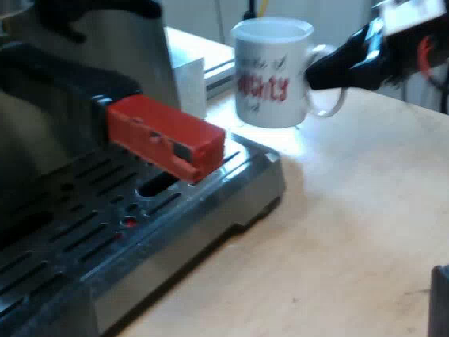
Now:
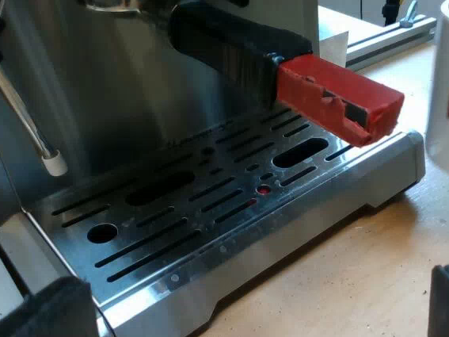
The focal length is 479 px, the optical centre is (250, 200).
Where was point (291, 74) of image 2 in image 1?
[120, 116]
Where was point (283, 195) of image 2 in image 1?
[149, 225]
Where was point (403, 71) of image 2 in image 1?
hidden
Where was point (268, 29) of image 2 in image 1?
[95, 71]
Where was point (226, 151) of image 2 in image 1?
[88, 185]
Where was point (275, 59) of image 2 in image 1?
[102, 102]
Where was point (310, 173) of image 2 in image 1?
[175, 199]
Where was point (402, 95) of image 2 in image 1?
[224, 131]
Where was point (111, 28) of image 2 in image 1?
out of view
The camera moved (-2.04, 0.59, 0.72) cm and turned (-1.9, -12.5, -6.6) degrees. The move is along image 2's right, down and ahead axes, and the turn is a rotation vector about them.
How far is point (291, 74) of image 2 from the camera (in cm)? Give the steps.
Same point in image 1: (120, 116)
Lens distortion: small
With the camera's turn undone = (120, 116) rotated by (1.9, 12.5, 6.6) degrees = (238, 94)
Disparity in x = 238 - 291 = -53 px
Pixels from centre = 238 - 250 = -12 px
Depth = (focal length * move right - pixels from centre * move ahead) / disparity = (479 * (-2.04) - (-12) * 0.72) / (-53) = (-977.16 - (-8.64)) / (-53) = -968.52 / (-53) = 18.3 cm
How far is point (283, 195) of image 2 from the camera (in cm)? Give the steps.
Same point in image 1: (149, 225)
Lens distortion: small
With the camera's turn undone = (149, 225) rotated by (1.9, 12.5, 6.6) degrees = (254, 203)
Disparity in x = 254 - 283 = -29 px
Pixels from centre = 254 - 250 = 4 px
Depth = (focal length * move right - pixels from centre * move ahead) / disparity = (479 * (-2.04) - 4 * 0.72) / (-29) = (-977.16 - 2.88) / (-29) = -980.04 / (-29) = 33.8 cm
